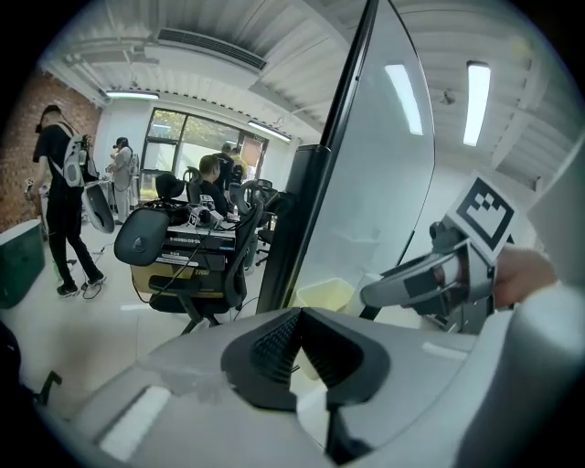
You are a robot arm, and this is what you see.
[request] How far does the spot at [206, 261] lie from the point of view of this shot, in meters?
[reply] The camera is separated from the spot at [206, 261] by 0.594 m.
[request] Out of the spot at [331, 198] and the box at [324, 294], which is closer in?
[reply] Comparing the spot at [331, 198] with the box at [324, 294], the nearer to the camera is the spot at [331, 198].
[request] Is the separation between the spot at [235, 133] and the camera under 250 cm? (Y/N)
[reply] N
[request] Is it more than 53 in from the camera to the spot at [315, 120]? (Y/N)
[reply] Y
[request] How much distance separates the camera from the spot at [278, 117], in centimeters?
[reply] The spot at [278, 117] has a depth from the camera of 281.5 cm.
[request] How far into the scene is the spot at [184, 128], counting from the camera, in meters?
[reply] Relative to the camera, the spot at [184, 128] sits at a depth of 2.387 m.
